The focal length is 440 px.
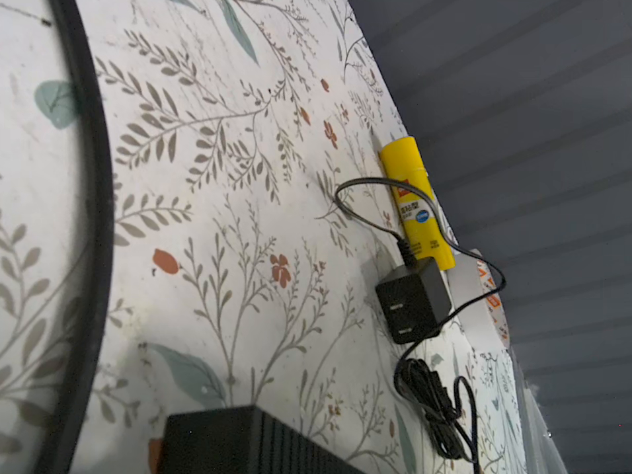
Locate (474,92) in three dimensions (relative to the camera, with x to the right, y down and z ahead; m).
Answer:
(0.152, -0.134, 0.507)

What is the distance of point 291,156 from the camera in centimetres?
22.5

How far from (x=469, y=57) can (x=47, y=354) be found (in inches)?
19.37

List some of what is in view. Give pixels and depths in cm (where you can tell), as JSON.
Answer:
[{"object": "cable", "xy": [100, 151]}, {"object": "adapter", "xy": [411, 300], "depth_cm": 26.3}]

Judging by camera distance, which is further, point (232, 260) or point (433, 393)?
point (433, 393)

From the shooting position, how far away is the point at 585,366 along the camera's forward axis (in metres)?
0.64

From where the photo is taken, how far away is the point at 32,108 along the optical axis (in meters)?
0.10

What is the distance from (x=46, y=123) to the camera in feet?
0.33

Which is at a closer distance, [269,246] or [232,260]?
[232,260]

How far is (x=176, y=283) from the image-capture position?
0.12 metres

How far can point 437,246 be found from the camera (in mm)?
348

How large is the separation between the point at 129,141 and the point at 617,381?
69.4 cm

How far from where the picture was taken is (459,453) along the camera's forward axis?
0.948 ft

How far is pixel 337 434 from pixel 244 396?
0.06 meters

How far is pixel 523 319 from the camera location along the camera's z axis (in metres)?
0.63

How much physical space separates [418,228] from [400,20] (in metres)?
0.24

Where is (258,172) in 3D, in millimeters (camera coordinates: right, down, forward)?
(-26, -25, 190)

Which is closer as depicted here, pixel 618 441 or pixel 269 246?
pixel 269 246
